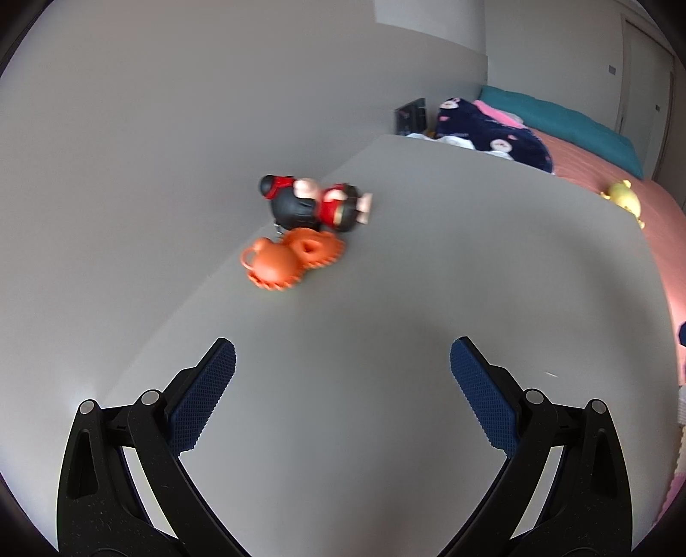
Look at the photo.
Depth of point x=172, y=191 from the viewer? No need to be exact. Write numbers in words. -> sixteen centimetres
Distance of point x=345, y=200 from the lens? No need to be exact. Write numbers in words. -> twenty centimetres
Work out how far point x=294, y=261 is from the camera's viewpoint. No need to be exact. Write numbers in words. -> nineteen centimetres
